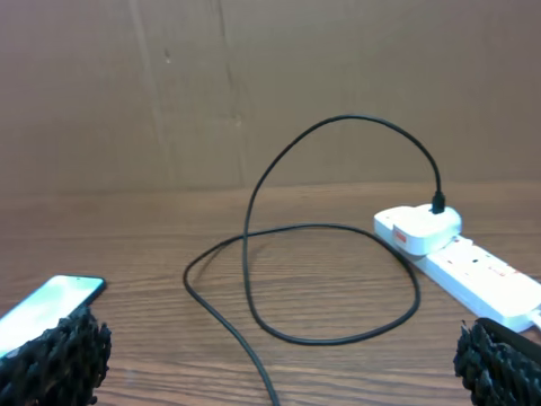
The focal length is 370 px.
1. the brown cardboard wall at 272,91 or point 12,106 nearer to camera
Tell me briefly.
It's the brown cardboard wall at 272,91.
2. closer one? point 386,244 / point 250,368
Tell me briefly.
Pretty sure it's point 250,368.
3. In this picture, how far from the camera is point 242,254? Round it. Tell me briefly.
Roughly 43 centimeters.
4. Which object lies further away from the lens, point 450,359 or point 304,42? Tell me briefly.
My answer is point 304,42.
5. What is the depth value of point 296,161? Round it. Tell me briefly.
That's 62 centimeters.
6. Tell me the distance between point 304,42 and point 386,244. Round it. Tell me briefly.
Best guess: 32 centimeters.
